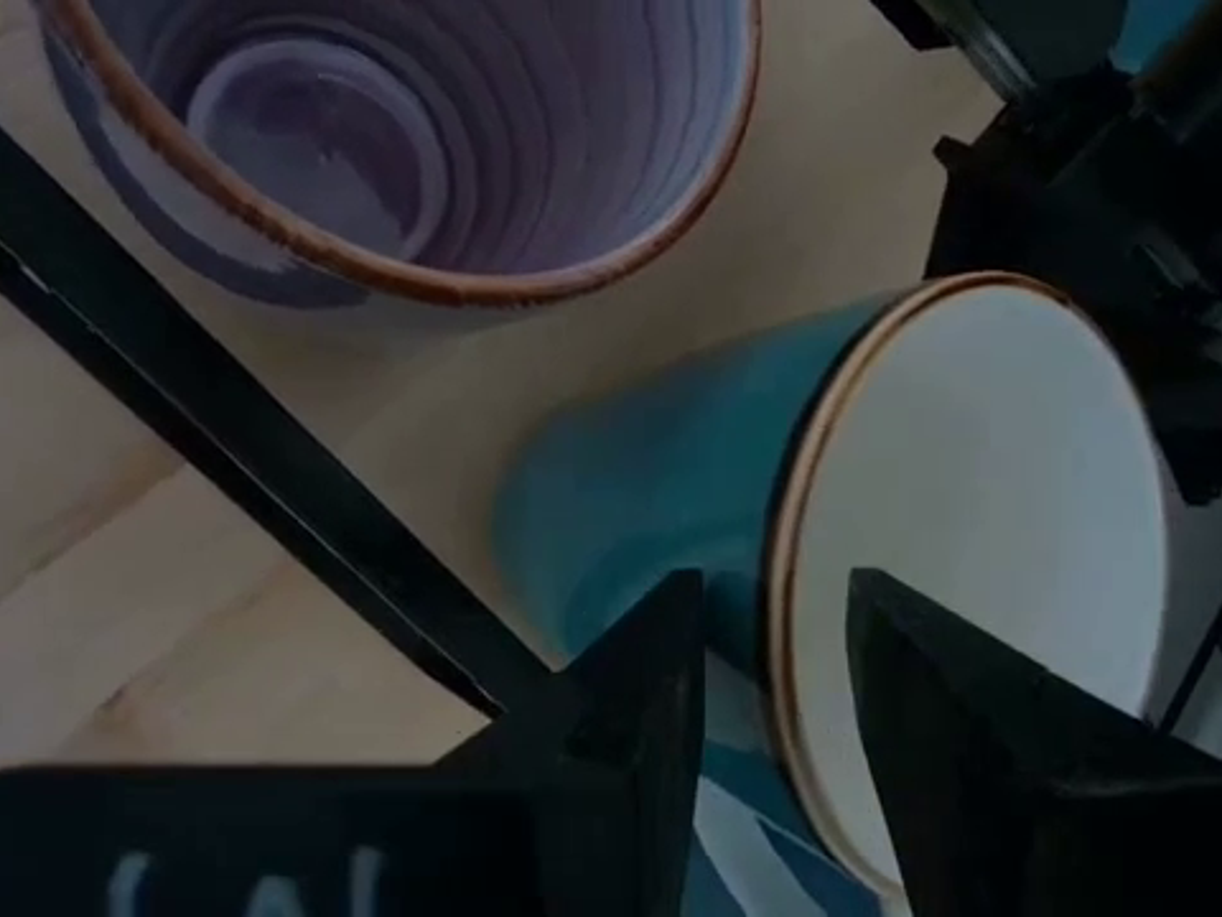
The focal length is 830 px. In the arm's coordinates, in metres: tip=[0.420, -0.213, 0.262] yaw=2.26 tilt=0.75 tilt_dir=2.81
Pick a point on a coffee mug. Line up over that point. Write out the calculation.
Coffee mug: at (454, 154)
Spot straight below the gripper: (316, 528)
Error right in the image ≈ -0.011 m (as if seen from straight overhead; perspective puts the point's pixel right of the landing spot)
Error up in the image ≈ 0.088 m
Image right, in the arm's axes = (cos(yaw), sin(yaw)) = (cos(2.26), sin(2.26)) = (-0.636, 0.772)
Image up, in the arm's axes = (-sin(yaw), cos(yaw)) = (-0.772, -0.636)
Move = error right × image right + error up × image up = -0.011 × (-0.636, 0.772) + 0.088 × (-0.772, -0.636) = (-0.061, -0.064) m
New position = tip + move = (0.420, -0.213) + (-0.061, -0.064) = (0.359, -0.277) m
Length of the move = √((-0.061)² + (-0.064)²) = 0.088 m
Already lined up (within 0.02 m)? 0.088 ≥ 0.02, so no
